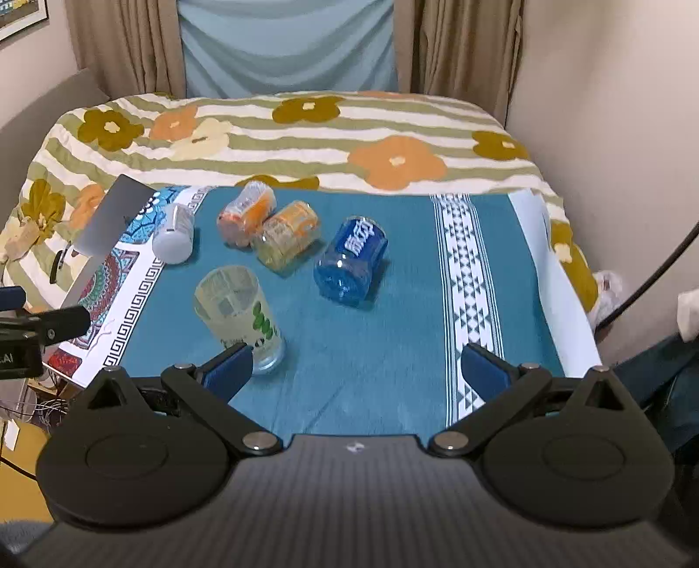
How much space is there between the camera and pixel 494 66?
46.62 inches

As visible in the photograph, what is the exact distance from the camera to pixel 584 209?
0.81 meters

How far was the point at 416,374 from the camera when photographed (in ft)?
1.05

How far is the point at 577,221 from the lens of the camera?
2.797 ft

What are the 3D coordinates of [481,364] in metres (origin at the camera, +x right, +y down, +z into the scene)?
(0.047, 0.036, 0.112)

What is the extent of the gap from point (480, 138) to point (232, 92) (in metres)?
1.27

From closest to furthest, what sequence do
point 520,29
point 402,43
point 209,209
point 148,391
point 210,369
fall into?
1. point 148,391
2. point 210,369
3. point 209,209
4. point 520,29
5. point 402,43

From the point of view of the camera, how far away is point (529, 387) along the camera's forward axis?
0.07 m

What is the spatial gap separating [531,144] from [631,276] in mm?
717

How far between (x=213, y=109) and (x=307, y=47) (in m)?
0.58

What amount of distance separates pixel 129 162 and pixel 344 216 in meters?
0.98

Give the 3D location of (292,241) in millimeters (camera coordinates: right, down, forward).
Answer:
(-73, -32, 386)

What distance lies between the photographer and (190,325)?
0.35 m

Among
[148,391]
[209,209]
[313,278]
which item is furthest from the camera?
[209,209]

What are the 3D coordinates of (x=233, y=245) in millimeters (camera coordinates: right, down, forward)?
(-171, -32, 438)

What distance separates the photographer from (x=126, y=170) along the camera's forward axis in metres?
0.92

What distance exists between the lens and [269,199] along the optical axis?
1.447 ft

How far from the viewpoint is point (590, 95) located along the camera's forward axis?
0.69 metres

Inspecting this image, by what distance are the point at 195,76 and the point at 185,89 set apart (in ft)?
0.29

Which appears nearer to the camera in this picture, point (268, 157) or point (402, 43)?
point (268, 157)

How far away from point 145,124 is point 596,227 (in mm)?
1725

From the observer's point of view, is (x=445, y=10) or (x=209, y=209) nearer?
(x=209, y=209)

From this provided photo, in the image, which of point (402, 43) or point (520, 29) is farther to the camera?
point (402, 43)
